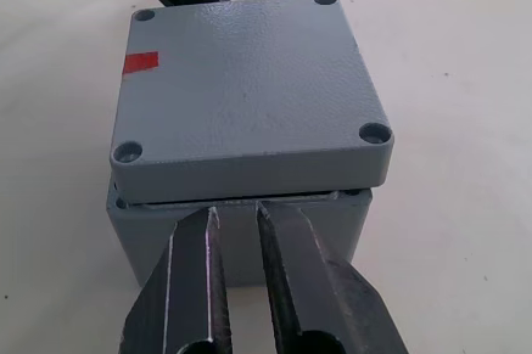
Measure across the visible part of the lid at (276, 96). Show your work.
True size ≈ 6.4 cm
Edge pixels: (118, 109), (374, 88)
Apparent size = √((374 - 118)² + (109 - 88)²) = 257 px
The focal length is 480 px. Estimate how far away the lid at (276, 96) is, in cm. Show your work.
Depth = focal length · true size / apparent size = 480 · 6.4 / 257 = 12.0 cm
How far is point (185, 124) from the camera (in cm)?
11.4
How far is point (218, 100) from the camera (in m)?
0.119
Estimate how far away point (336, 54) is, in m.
0.128
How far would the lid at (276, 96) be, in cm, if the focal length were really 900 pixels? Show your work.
Depth = focal length · true size / apparent size = 900 · 6.4 / 257 = 22.4 cm
